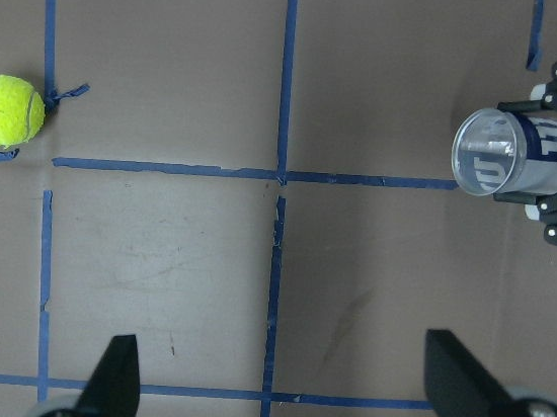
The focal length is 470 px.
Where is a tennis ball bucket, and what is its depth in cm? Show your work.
Position in the image: (505, 153)
Endpoints: (507, 112), (507, 191)
Span in the image = 191 - 112 = 79 px
Real span ~ 6.0 cm
Distance from the camera = focal length * real span / span in the image = 470 * 6.0 / 79 = 35.7 cm
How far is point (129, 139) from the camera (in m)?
0.477
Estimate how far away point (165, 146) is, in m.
0.478
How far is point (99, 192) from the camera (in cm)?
48.2
